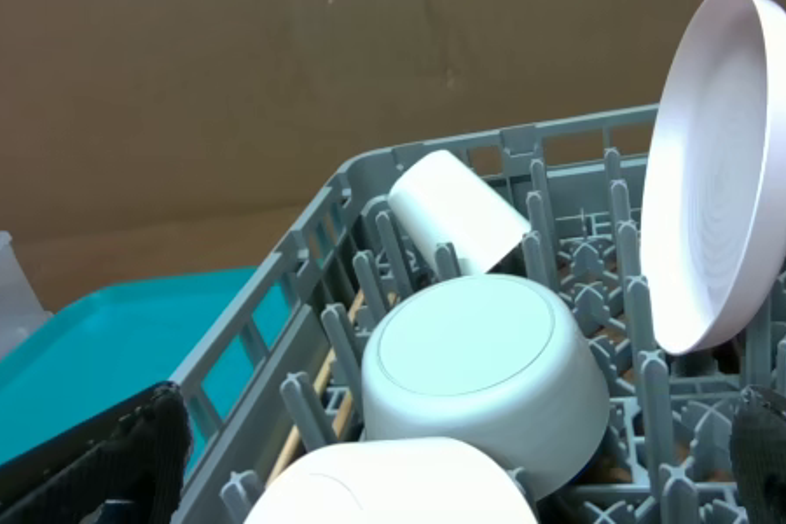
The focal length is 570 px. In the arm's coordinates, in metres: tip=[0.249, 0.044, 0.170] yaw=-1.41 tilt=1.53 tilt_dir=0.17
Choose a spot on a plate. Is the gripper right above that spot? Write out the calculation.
Plate: at (723, 175)
Where the gripper would land: below the image
Offset right in the image ≈ 0.124 m
Offset up in the image ≈ 0.203 m
Image right, in the arm's axes = (cos(yaw), sin(yaw)) = (cos(-1.41), sin(-1.41)) = (0.160, -0.987)
Image up, in the arm's axes = (-sin(yaw), cos(yaw)) = (0.987, 0.160)
Move = offset right × image right + offset up × image up = 0.124 × (0.160, -0.987) + 0.203 × (0.987, 0.160) = (0.220, -0.090) m
New position = tip + move = (0.249, 0.044) + (0.220, -0.090) = (0.469, -0.046) m
Length of the move = √(0.220² + (-0.090)²) = 0.238 m
Lined up (within 0.02 m)? 0.238 ≥ 0.02, so no
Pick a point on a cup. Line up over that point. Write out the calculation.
Cup: at (455, 210)
Where the gripper would land: below the image
Offset right in the image ≈ -0.024 m
Offset up in the image ≈ 0.261 m
Image right, in the arm's axes = (cos(yaw), sin(yaw)) = (cos(-1.41), sin(-1.41)) = (0.160, -0.987)
Image up, in the arm's axes = (-sin(yaw), cos(yaw)) = (0.987, 0.160)
Move = offset right × image right + offset up × image up = -0.024 × (0.160, -0.987) + 0.261 × (0.987, 0.160) = (0.254, 0.065) m
New position = tip + move = (0.249, 0.044) + (0.254, 0.065) = (0.503, 0.109) m
Length of the move = √(0.254² + 0.065²) = 0.262 m
Already lined up (within 0.02 m)? 0.262 ≥ 0.02, so no
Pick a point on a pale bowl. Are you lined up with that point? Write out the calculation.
Pale bowl: at (481, 376)
Where the gripper would land: below the image
Offset right in the image ≈ -0.011 m
Offset up in the image ≈ 0.100 m
Image right, in the arm's axes = (cos(yaw), sin(yaw)) = (cos(-1.41), sin(-1.41)) = (0.160, -0.987)
Image up, in the arm's axes = (-sin(yaw), cos(yaw)) = (0.987, 0.160)
Move = offset right × image right + offset up × image up = -0.011 × (0.160, -0.987) + 0.100 × (0.987, 0.160) = (0.097, 0.027) m
New position = tip + move = (0.249, 0.044) + (0.097, 0.027) = (0.346, 0.071) m
Length of the move = √(0.097² + 0.027²) = 0.101 m
Lined up (within 0.02 m)? 0.101 ≥ 0.02, so no
